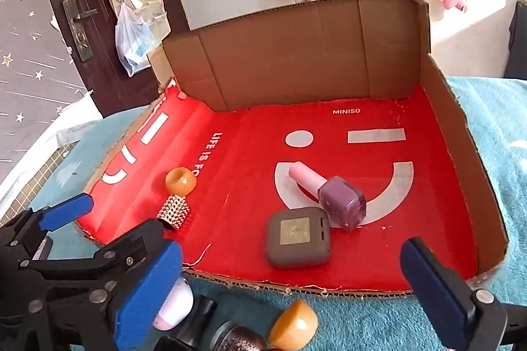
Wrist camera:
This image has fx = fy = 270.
The taupe square compact vs the orange ball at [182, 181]: which is smaller in real life?
=> orange ball
To put the purple nail polish bottle where the orange ball is, should it go right or left in the photo?
=> left
To end up at the orange ball, should the taupe square compact be nudged left or right?
=> left
With the orange ball as the fixed target, is the taupe square compact moved down or up in the image?
=> up
